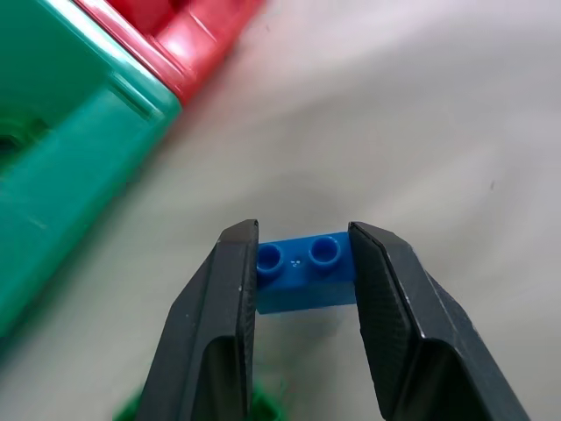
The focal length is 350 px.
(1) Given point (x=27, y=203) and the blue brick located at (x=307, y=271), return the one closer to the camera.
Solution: blue brick located at (x=307, y=271)
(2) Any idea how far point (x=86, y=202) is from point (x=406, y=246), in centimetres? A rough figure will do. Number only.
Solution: 11
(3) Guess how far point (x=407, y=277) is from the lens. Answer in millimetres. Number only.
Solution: 66
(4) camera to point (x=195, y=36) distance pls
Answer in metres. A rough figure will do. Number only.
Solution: 0.17
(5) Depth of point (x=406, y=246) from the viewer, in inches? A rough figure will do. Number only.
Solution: 3
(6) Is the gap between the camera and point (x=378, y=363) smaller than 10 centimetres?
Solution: Yes.
